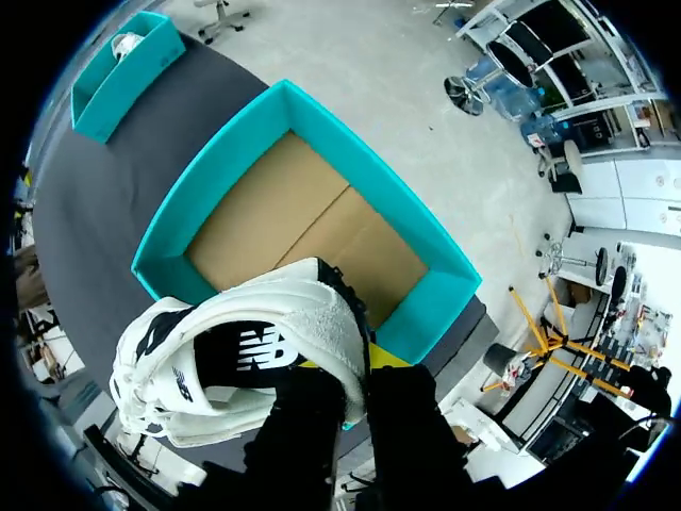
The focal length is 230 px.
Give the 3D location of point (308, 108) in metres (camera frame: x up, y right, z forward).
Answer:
(0.179, -0.058, 0.211)

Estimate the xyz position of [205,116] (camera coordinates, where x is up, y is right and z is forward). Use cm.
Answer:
(26.9, -28.1, 27.6)

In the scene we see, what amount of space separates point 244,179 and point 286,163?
0.245 ft

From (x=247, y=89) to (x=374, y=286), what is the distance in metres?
0.444

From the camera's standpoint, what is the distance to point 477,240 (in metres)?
1.363

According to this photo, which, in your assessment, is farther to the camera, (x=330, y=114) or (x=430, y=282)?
(x=430, y=282)

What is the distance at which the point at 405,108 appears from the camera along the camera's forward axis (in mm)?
1140

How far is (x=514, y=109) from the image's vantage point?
45.19 inches

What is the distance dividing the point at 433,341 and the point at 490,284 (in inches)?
57.31

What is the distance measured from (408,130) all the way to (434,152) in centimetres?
21.7

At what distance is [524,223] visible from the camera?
1.469m

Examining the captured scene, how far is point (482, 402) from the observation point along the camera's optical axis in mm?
1630

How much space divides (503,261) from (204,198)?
179.3 cm

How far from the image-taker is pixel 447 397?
148.4 centimetres

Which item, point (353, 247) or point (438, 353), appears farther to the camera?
point (438, 353)

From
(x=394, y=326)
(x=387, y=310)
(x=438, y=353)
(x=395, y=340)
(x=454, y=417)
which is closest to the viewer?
(x=395, y=340)

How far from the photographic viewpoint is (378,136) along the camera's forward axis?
1128 millimetres

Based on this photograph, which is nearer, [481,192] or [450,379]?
[450,379]

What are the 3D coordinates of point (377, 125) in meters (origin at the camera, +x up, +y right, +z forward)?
(0.790, 0.114, 1.117)

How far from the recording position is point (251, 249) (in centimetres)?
33.0

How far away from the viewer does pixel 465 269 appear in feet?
0.917

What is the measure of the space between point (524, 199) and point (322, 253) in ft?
6.189

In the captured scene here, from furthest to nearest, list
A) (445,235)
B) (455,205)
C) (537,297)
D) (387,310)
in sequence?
1. (537,297)
2. (455,205)
3. (387,310)
4. (445,235)
